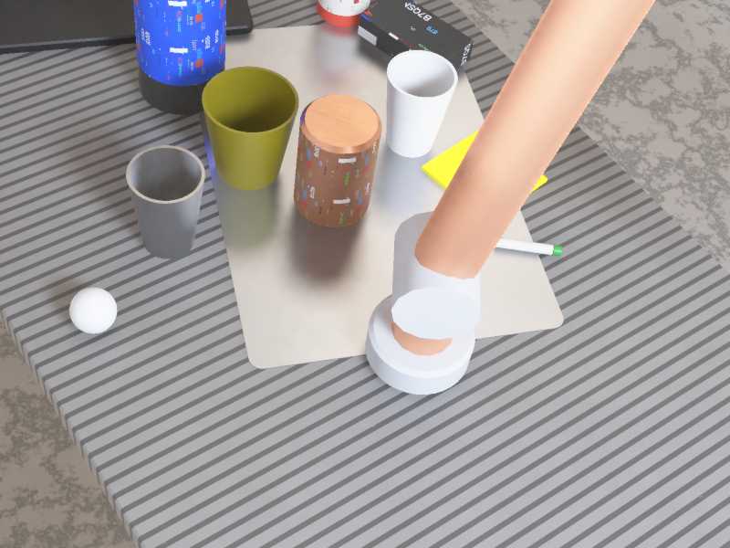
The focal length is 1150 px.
What distance is there between the can near <336, 160> and the cup near <414, 112>?
A. 187 millimetres
B. 124 millimetres
C. 426 millimetres
D. 282 millimetres
B. 124 millimetres
How far off is point <371, 343> from whoever took this picture?
A. 2957 millimetres
B. 1705 millimetres
C. 5128 millimetres
D. 983 millimetres
D. 983 millimetres
Does the camera see point <366, 9> from a shorter distance than the cup near <414, 112>?
A. No
B. Yes
A. No
I'd like the distance from the camera to point <203, 434>.
A. 494 millimetres
B. 949 millimetres
B. 949 millimetres
depth from camera for the ball near <93, 310>
A. 465 millimetres
B. 968 millimetres
C. 671 millimetres
B. 968 millimetres
Is point <93, 177> further back in the scene than point <510, 161>?
A. Yes
B. No
A. Yes
